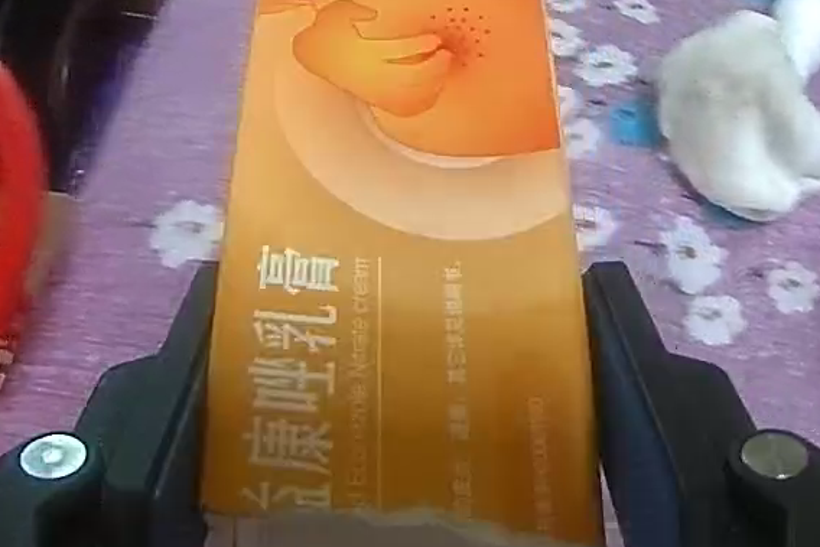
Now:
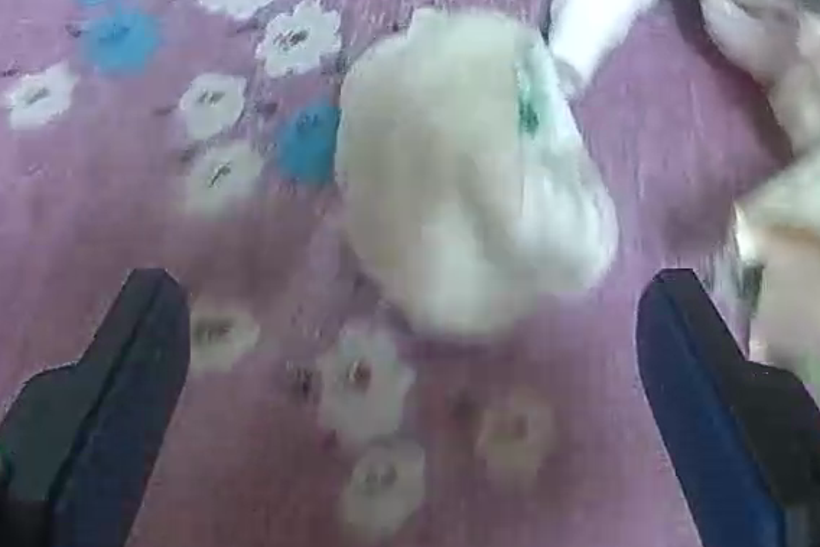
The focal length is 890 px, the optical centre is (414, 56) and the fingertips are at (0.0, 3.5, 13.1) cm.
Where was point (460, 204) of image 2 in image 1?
[758, 113]
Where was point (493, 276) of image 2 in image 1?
[779, 167]
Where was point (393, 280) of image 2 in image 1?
[713, 177]
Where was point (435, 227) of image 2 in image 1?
[742, 130]
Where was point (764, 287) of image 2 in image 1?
out of view
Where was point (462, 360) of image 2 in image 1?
[752, 242]
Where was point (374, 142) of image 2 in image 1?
[692, 85]
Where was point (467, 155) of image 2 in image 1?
[761, 78]
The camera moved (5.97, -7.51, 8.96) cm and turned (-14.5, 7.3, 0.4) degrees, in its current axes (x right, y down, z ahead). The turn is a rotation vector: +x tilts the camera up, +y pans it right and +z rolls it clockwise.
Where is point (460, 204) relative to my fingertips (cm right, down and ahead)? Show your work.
Same point in image 1: (758, 113)
Lens distortion: significant, but it mostly cancels in the depth
With the camera's turn undone = (758, 113) rotated by (14.5, -7.3, -0.4) degrees = (637, -114)
Shift in y = -114 - 204 = -318 px
Pixels from centre = -114 - 56 = -170 px
Depth = (focal length * move down - pixels from centre * move ahead) / shift = (890 * (-7.51) - (-170) * 8.96) / (-318) = (-6683.9 - (-1523.2)) / (-318) = -5160.7 / (-318) = 16.2 cm
Right of the camera = (x - centre x) * depth / focal length = (460 - 414) * 16.2 / 890 = 0.8 cm
Down from the camera = (y - centre y) * depth / focal length = (204 - 56) * 16.2 / 890 = 2.7 cm
Offset = (right, down, depth) - fingertips = (0.8, 2.7, 16.2) - (0.0, 3.5, 13.1) = (0.8, -0.8, 3.1) cm
Between the fingers? no
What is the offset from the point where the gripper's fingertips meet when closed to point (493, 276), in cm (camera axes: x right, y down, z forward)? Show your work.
Same point in image 1: (779, 167)
Lens distortion: significant, but it mostly cancels in the depth
With the camera's turn undone = (779, 167) rotated by (14.5, -7.3, -0.4) degrees = (652, -62)
Shift in y = -62 - 276 = -338 px
Pixels from centre = -62 - 56 = -118 px
Depth = (focal length * move down - pixels from centre * move ahead) / shift = (890 * (-7.51) - (-118) * 8.96) / (-338) = (-6683.9 - (-1057.28)) / (-338) = -5626.62 / (-338) = 16.6 cm
Right of the camera = (x - centre x) * depth / focal length = (493 - 414) * 16.6 / 890 = 1.5 cm
Down from the camera = (y - centre y) * depth / focal length = (276 - 56) * 16.6 / 890 = 4.1 cm
Offset = (right, down, depth) - fingertips = (1.5, 4.1, 16.6) - (0.0, 3.5, 13.1) = (1.5, 0.6, 3.5) cm
Between the fingers? no
